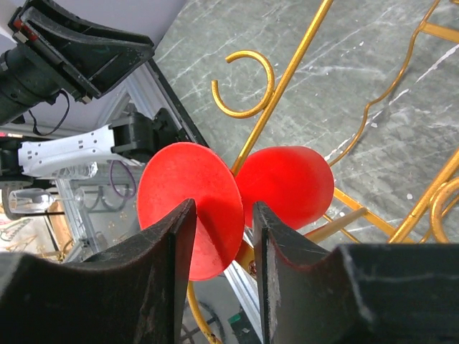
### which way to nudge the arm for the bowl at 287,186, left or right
For the bowl at 287,186, it's right.

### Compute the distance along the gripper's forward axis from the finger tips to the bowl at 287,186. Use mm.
Close to 48 mm.

